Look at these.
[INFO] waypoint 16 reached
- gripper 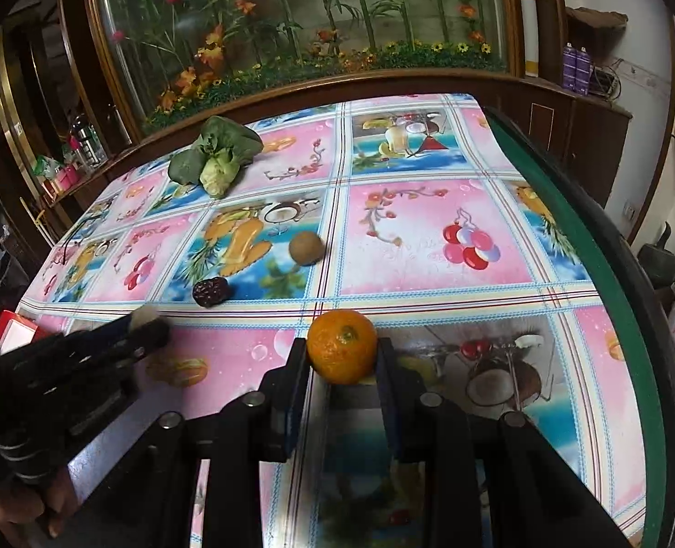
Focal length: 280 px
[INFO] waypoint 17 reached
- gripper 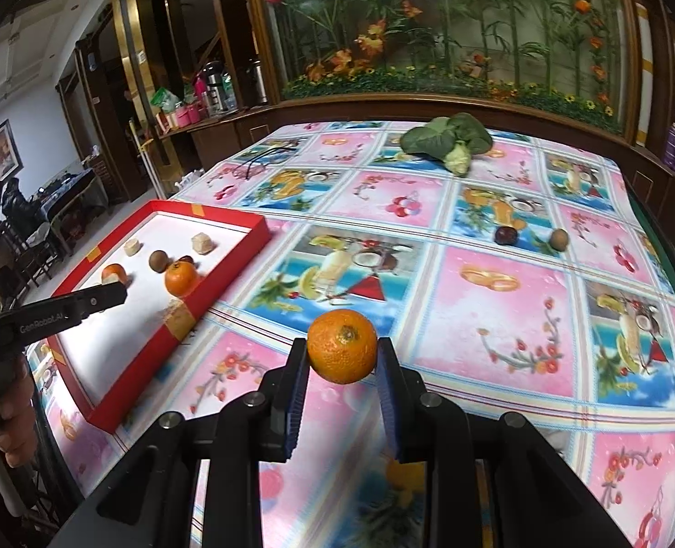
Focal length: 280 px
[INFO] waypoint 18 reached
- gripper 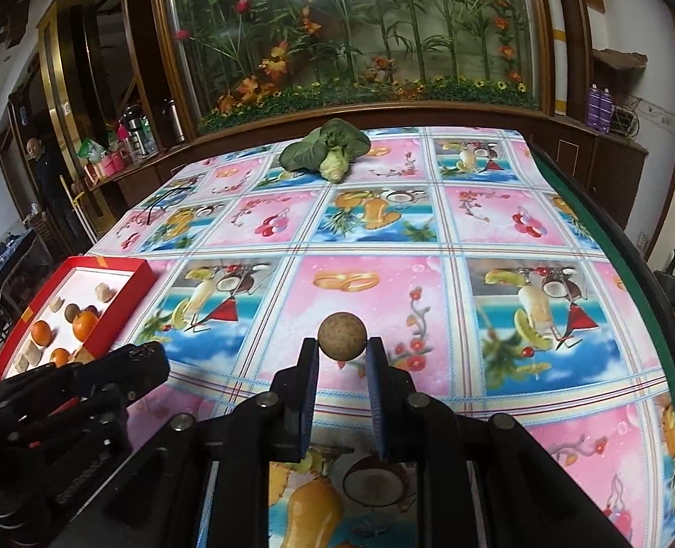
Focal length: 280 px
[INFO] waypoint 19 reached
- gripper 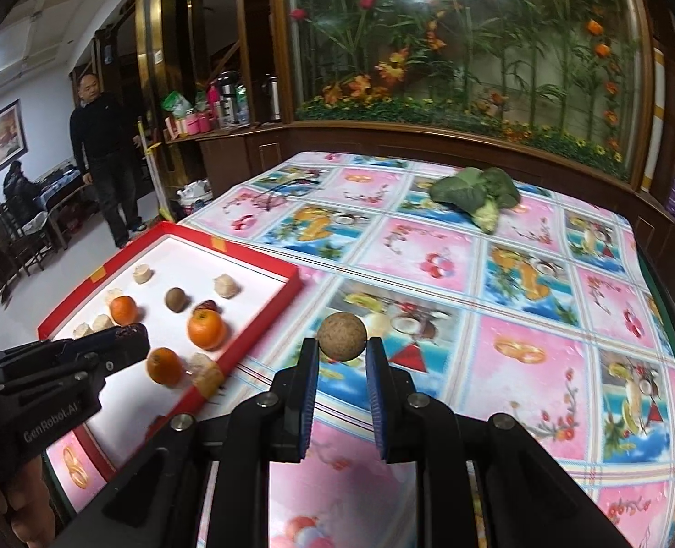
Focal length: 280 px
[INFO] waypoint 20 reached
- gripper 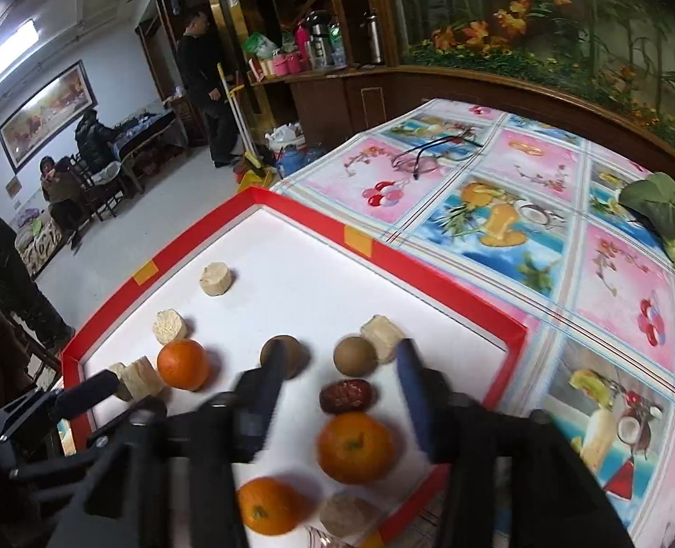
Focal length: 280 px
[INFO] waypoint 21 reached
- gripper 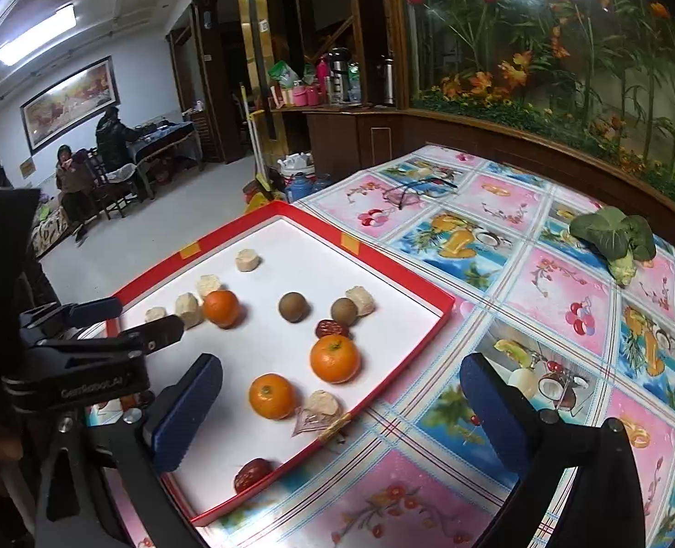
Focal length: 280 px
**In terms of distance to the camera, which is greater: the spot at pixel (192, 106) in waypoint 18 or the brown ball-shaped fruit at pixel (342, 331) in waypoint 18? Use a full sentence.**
Of the spot at pixel (192, 106) in waypoint 18 and the brown ball-shaped fruit at pixel (342, 331) in waypoint 18, the one with the larger depth is the spot at pixel (192, 106) in waypoint 18.

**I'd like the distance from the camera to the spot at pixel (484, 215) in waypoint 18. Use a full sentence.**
The spot at pixel (484, 215) in waypoint 18 has a depth from the camera of 26.9 cm.

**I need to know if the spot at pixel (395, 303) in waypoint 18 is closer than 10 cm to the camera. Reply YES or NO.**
NO.

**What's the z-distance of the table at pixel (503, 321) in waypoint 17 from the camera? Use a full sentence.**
The camera sees the table at pixel (503, 321) in waypoint 17 at a depth of 17.9 cm.

